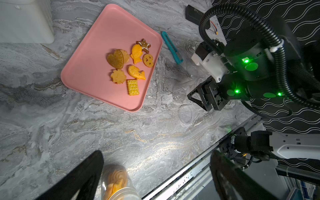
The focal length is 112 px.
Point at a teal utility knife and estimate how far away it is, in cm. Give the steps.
Position in the image: (171, 47)
Endpoints: (161, 32), (181, 63)
Size in pixels = √((181 − 161)² + (63 − 32)²) = 37 px
Actual size ≈ 14.2 cm
Distance from the camera = focal length × actual size ÷ size in pixels = 112 × 14.2 ÷ 37 = 43.0 cm
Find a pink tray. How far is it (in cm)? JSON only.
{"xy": [104, 43], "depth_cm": 34.8}
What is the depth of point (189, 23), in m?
0.569
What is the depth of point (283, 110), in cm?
56.4
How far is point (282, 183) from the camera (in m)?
0.553
